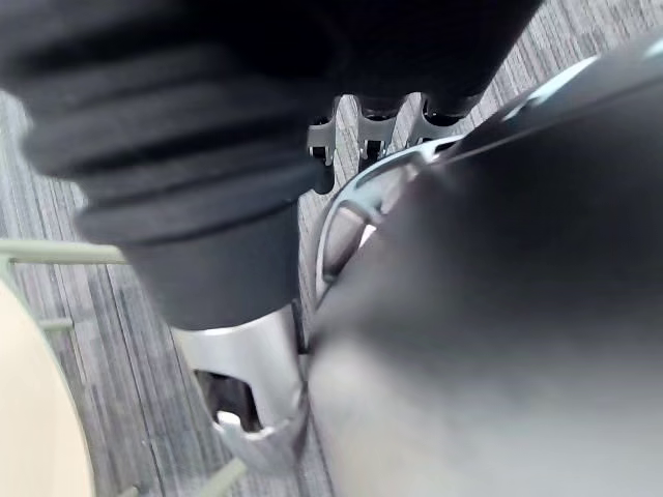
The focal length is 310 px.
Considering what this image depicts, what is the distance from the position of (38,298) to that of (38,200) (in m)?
0.250

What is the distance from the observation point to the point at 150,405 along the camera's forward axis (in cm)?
68.6

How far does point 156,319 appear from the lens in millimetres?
692

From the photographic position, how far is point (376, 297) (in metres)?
0.080

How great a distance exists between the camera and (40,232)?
0.779 metres

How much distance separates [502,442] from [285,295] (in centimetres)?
4.3

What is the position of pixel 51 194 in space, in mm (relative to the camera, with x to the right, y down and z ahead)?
(-686, -163, 774)

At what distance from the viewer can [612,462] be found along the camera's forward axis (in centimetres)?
3.9

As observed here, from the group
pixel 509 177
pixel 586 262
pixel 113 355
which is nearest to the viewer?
pixel 586 262

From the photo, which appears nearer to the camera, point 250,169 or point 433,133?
point 250,169

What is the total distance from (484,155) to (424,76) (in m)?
0.022

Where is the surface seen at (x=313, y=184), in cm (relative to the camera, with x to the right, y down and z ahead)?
(-0.2, -1.5, 6.3)

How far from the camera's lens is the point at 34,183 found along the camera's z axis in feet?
2.588

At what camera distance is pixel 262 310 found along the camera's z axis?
0.060 m

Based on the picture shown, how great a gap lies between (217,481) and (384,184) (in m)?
0.439

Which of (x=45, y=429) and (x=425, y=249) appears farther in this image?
(x=45, y=429)

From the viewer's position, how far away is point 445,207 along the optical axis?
70 mm

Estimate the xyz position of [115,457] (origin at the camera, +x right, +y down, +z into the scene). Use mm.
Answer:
(-477, 453, 702)

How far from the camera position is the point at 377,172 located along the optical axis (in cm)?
13.1

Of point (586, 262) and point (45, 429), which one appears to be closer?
point (586, 262)

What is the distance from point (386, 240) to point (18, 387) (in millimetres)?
307

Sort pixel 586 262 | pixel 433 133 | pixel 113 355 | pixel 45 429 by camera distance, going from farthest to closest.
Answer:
pixel 113 355 → pixel 45 429 → pixel 433 133 → pixel 586 262

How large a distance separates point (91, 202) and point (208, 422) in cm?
73.0
